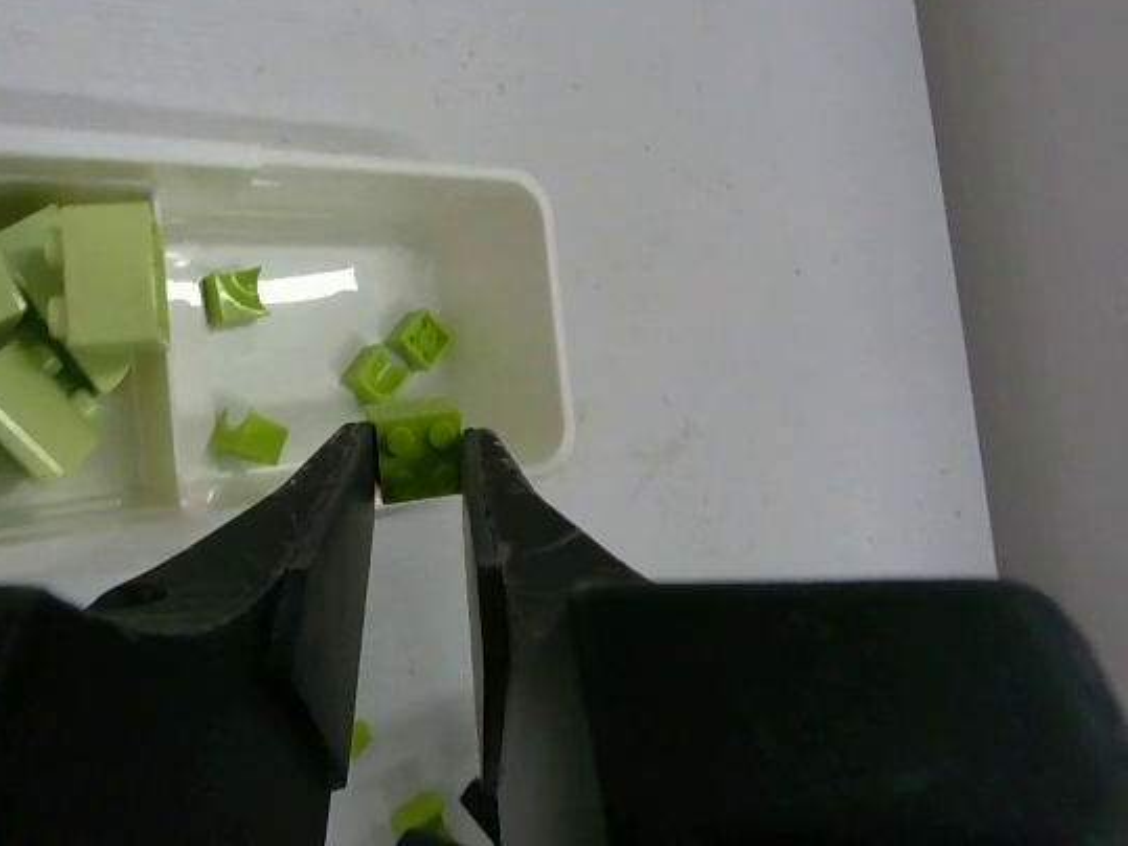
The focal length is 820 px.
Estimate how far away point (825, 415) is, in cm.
44.3
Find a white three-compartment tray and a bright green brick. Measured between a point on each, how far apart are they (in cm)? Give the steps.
White three-compartment tray: pixel (358, 239), depth ≈ 29.0 cm
Bright green brick: pixel (419, 432), depth ≈ 14.7 cm
Difference in the image plane ≈ 6.2 cm
Depth difference = 29.0 − 14.7 = 14.3 cm
Total distance = √(difference in the image plane² + depth difference²) = √(6.2² + 14.3²) = 15.6 cm
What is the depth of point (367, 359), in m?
0.28
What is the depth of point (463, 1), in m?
0.33
